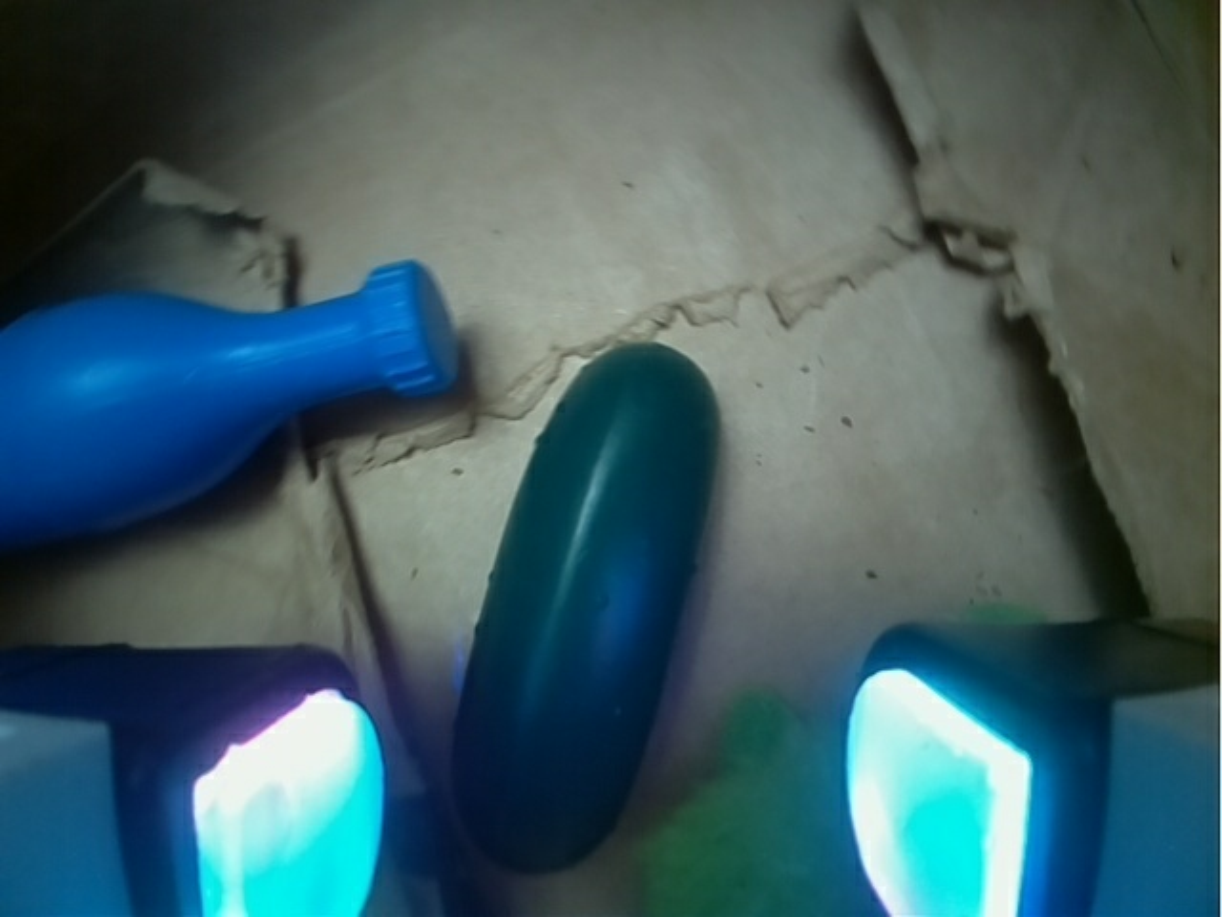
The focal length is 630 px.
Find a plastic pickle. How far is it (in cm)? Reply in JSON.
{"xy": [589, 602], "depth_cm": 7.5}
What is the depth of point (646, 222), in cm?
9.7
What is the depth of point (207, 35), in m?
0.101
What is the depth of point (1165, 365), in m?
0.082
